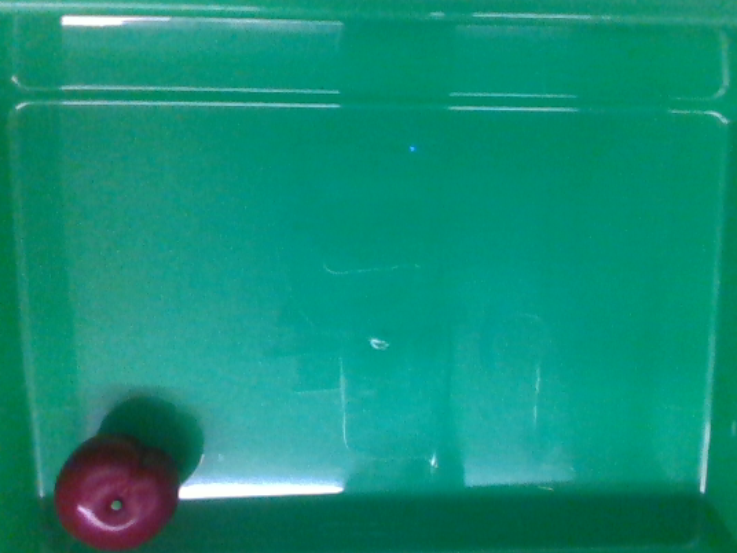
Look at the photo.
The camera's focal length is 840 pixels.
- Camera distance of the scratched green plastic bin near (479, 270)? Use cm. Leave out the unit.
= 41.7
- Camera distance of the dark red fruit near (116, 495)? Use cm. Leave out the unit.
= 37.4
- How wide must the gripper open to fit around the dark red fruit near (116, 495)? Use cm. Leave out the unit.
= 5.3
